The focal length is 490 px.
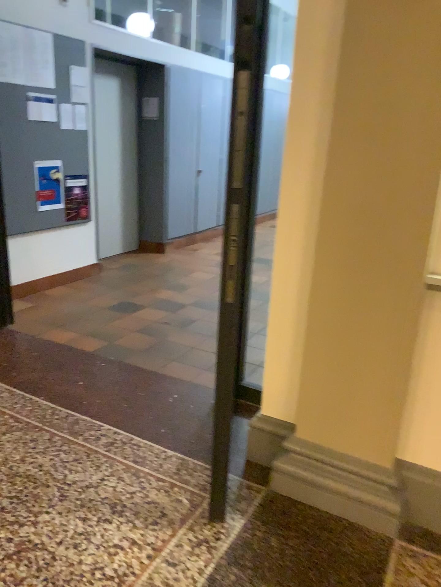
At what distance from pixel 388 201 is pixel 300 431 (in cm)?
99

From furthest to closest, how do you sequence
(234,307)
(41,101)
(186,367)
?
(41,101) → (186,367) → (234,307)

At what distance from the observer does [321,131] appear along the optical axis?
1744 mm

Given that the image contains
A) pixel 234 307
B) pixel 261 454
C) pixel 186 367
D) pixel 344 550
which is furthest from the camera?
pixel 186 367

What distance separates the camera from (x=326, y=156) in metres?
1.72

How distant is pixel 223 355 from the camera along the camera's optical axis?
8.72 ft

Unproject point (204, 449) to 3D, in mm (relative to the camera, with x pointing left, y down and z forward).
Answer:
(70, 754, 2262)

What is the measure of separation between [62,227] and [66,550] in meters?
3.40

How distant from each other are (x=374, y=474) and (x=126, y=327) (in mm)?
2221

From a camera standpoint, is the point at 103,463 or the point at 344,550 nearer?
the point at 344,550

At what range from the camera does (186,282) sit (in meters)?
4.82

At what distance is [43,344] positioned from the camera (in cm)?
331

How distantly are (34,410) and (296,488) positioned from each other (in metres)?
1.39

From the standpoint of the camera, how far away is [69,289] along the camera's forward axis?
4469 millimetres

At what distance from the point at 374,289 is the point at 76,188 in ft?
11.8

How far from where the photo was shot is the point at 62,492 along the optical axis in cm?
196

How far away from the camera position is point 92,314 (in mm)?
3879

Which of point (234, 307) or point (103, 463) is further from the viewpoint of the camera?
point (234, 307)

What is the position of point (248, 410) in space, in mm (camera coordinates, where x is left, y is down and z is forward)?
(-152, 661, 2613)

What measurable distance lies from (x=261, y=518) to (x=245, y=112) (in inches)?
59.2

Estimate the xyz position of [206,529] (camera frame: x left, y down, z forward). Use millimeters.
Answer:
(48, 901, 1810)

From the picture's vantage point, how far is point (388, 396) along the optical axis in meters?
1.82

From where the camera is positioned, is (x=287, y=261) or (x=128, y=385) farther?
(x=128, y=385)
